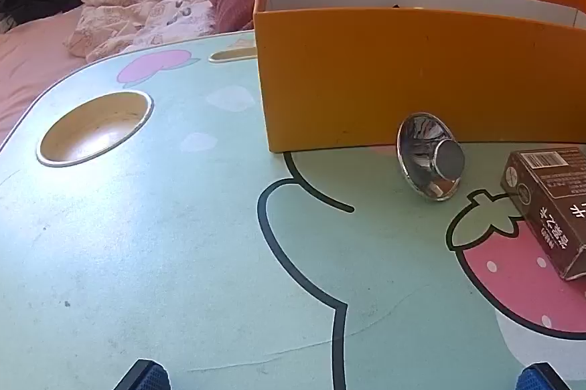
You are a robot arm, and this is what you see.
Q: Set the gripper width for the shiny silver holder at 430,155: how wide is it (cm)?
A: 3.3 centimetres.
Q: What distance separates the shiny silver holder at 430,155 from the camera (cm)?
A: 14.9 centimetres.
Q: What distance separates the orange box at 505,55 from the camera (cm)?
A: 15.2 centimetres.
